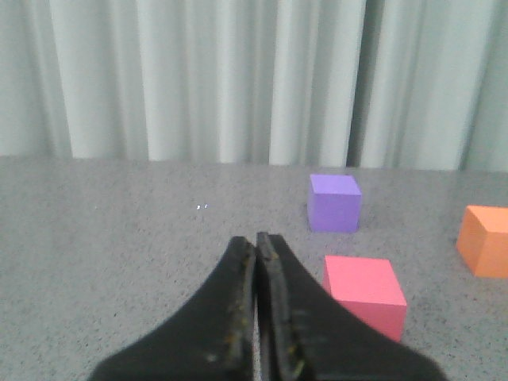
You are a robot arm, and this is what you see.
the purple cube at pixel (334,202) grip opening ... 71 mm
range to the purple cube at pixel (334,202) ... 507 mm
